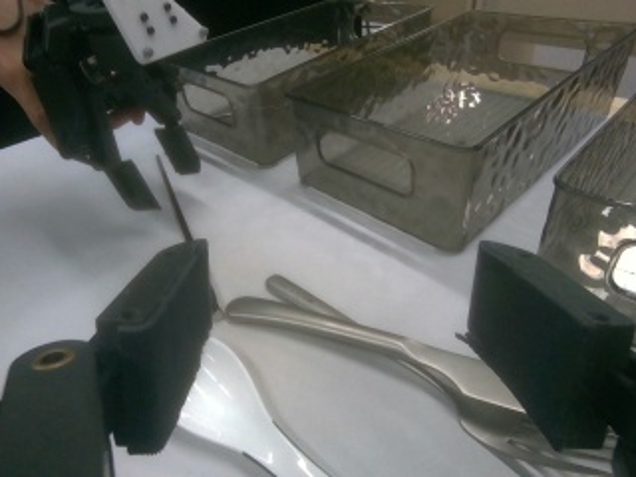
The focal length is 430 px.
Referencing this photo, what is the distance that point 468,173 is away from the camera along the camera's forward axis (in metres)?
0.241

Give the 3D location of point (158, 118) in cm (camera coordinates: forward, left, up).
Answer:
(31.6, 11.9, 8.9)

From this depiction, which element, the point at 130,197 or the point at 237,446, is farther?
the point at 130,197

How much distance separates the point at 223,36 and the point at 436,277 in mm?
359

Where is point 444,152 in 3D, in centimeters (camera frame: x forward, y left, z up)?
(23.9, -6.9, 4.7)

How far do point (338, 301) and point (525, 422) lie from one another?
0.113 metres

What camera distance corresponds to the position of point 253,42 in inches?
19.56

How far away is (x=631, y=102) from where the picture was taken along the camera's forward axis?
0.852ft

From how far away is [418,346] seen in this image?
22.4 cm

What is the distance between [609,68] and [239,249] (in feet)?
1.046

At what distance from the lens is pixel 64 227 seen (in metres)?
0.346

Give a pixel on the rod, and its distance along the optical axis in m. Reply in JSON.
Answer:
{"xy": [183, 221], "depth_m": 0.336}

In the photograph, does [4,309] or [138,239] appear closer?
[4,309]

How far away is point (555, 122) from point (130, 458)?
329 millimetres

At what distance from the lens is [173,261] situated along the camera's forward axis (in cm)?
8.6

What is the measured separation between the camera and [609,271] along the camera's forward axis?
0.203 m

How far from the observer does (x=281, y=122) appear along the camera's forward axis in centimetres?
37.4

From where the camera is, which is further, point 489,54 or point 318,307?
point 489,54
